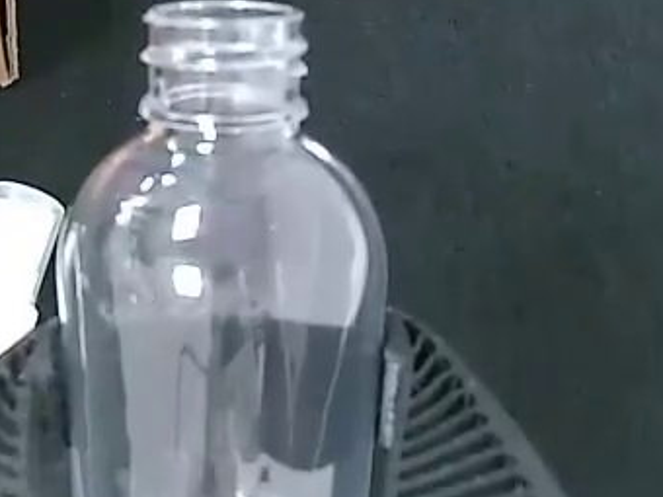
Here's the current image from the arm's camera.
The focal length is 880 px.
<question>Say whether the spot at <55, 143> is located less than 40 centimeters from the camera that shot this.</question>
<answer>yes</answer>
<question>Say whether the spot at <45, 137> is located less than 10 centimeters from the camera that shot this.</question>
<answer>no</answer>
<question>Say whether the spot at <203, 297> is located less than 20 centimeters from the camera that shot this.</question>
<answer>yes</answer>
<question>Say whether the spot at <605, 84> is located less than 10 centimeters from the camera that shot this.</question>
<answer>no</answer>
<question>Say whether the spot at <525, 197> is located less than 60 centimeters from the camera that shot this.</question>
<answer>yes</answer>
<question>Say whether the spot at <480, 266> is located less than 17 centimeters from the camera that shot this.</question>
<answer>no</answer>
